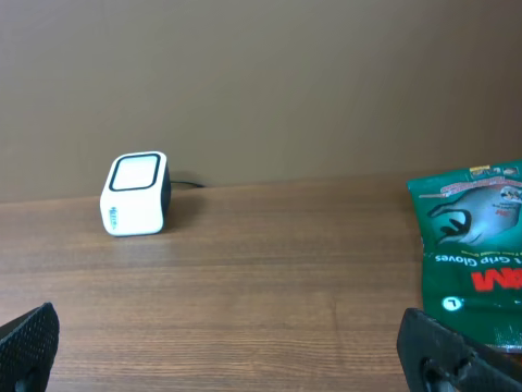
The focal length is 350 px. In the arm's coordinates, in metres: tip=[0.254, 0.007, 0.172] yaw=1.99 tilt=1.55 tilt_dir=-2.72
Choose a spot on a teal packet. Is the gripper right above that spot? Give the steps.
Teal packet: at (500, 266)
Where the gripper would land: below the image
Gap right in the image ≈ 0.250 m
Gap up in the image ≈ 0.213 m
Image right, in the arm's axes = (cos(yaw), sin(yaw)) = (cos(1.99), sin(1.99)) = (-0.407, 0.913)
Image up, in the arm's axes = (-sin(yaw), cos(yaw)) = (-0.913, -0.407)
Move = gap right * image right + gap up * image up = 0.250 * (-0.407, 0.913) + 0.213 * (-0.913, -0.407) = (-0.296, 0.142) m
Goal = tip + move = (0.254, 0.007) + (-0.296, 0.142) = (-0.042, 0.149) m
Distance to move = sqrt((-0.296)^2 + 0.142^2) = 0.328 m
Lined up (within 0.02 m)? 0.328 >= 0.02, so no
